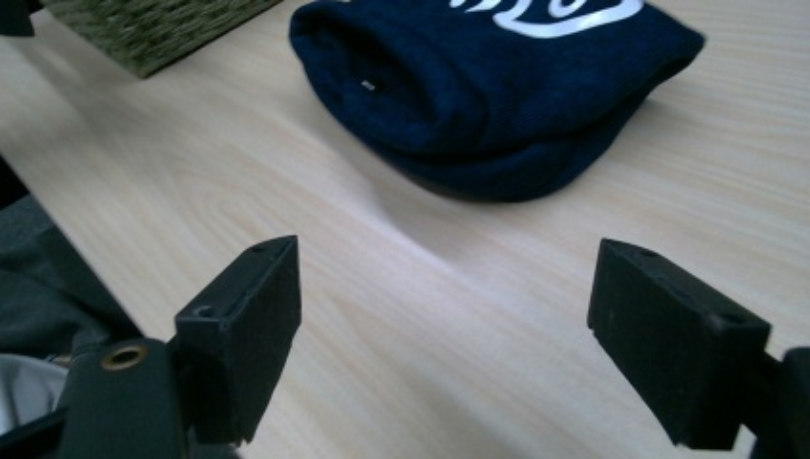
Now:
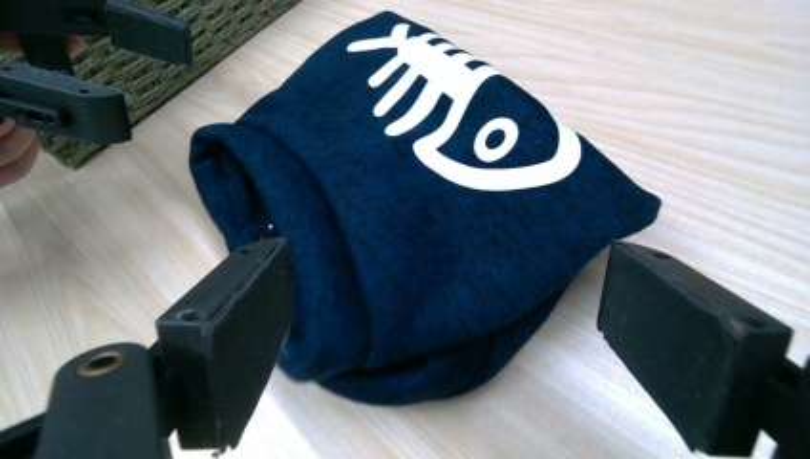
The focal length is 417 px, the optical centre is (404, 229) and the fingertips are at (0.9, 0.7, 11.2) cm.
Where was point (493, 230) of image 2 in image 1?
[574, 57]
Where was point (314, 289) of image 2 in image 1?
[440, 78]
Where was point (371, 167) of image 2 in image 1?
[463, 23]
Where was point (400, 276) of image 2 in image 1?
[507, 76]
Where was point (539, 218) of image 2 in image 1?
[615, 41]
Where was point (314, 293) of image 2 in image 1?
[441, 80]
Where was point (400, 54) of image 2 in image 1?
out of view
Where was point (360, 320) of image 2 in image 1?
[479, 99]
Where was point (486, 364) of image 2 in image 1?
[566, 166]
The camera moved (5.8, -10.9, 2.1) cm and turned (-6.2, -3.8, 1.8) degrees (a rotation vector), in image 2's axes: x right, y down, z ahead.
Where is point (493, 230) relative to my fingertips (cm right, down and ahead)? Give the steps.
Match in image 1: (574, 57)
Lens distortion: small
Without the rotation = (574, 57) rotated by (6.2, 3.8, -1.8) degrees = (611, -11)
Disparity in y = -11 − 230 = -241 px
Pixels from centre = -11 − 229 = -240 px
Depth = (focal length × move down − pixels from centre × move ahead) ÷ disparity = (417 × (-10.9) − (-240) × 2.1) ÷ (-241) = (-4545.3 − (-504)) ÷ (-241) = -4041.3 ÷ (-241) = 16.8 cm
Right of the camera = (x − centre x) × depth ÷ focal length = (493 − 404) × 16.8 ÷ 417 = 3.6 cm
Down from the camera = (y − centre y) × depth ÷ focal length = (230 − 229) × 16.8 ÷ 417 = 0.0 cm
Offset = (right, down, depth) − fingertips = (3.6, 0.0, 16.8) − (0.9, 0.7, 11.2) = (2.7, -0.7, 5.6) cm
Between the fingers? no
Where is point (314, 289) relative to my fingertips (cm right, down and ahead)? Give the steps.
Match in image 1: (440, 78)
Lens distortion: small
Without the rotation = (440, 78) rotated by (6.2, 3.8, -1.8) degrees = (465, 22)
Disparity in y = 22 − 289 = -267 px
Pixels from centre = 22 − 229 = -207 px
Depth = (focal length × move down − pixels from centre × move ahead) ÷ disparity = (417 × (-10.9) − (-207) × 2.1) ÷ (-267) = (-4545.3 − (-434.7)) ÷ (-267) = -4110.6 ÷ (-267) = 15.4 cm
Right of the camera = (x − centre x) × depth ÷ focal length = (314 − 404) × 15.4 ÷ 417 = -3.3 cm
Down from the camera = (y − centre y) × depth ÷ focal length = (289 − 229) × 15.4 ÷ 417 = 2.2 cm
Offset = (right, down, depth) − fingertips = (-3.3, 2.2, 15.4) − (0.9, 0.7, 11.2) = (-4.2, 1.5, 4.2) cm
Between the fingers? no
